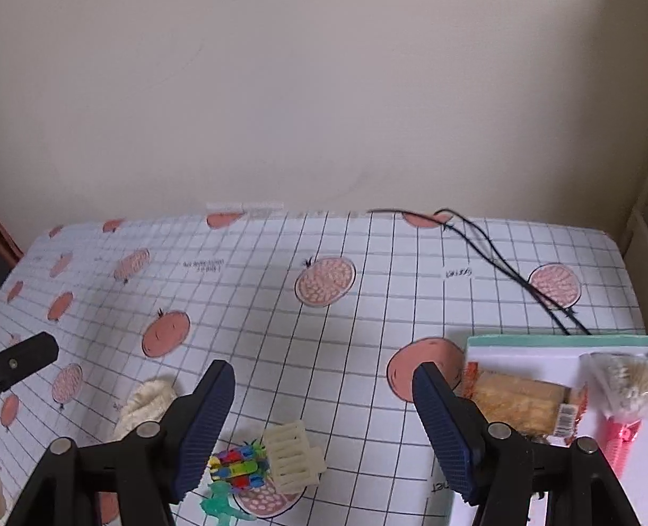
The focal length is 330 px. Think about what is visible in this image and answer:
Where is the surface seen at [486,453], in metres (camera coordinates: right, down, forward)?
(0.041, 0.048, 0.065)

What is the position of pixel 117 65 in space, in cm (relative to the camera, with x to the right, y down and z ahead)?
(-34.0, -33.4, 38.8)

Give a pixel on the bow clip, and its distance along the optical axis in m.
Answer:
(225, 507), 0.195 m

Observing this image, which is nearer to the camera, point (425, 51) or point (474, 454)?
point (474, 454)

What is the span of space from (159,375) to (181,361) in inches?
1.29

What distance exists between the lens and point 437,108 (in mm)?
359

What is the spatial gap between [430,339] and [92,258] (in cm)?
59.0

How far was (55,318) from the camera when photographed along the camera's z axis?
41.9 cm

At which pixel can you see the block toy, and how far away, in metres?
(238, 470), 0.204 metres

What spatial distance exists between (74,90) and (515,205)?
31.80 inches

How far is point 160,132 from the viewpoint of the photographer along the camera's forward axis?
1.576 feet

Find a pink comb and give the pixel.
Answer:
(624, 440)

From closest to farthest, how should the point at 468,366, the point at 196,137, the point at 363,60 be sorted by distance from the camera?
1. the point at 468,366
2. the point at 363,60
3. the point at 196,137

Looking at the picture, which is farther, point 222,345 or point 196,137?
point 196,137

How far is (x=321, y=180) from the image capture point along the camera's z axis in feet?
1.606

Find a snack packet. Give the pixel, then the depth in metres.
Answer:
(518,401), 0.181 metres

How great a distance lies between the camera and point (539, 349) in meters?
0.236

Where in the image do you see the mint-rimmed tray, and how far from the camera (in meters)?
[563,342], 0.225 meters

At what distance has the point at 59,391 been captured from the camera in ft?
1.038

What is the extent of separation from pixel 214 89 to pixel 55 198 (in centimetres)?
69.3

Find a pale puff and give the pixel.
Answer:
[624,380]

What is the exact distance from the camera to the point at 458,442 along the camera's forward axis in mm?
68

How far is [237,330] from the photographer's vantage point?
0.339 m
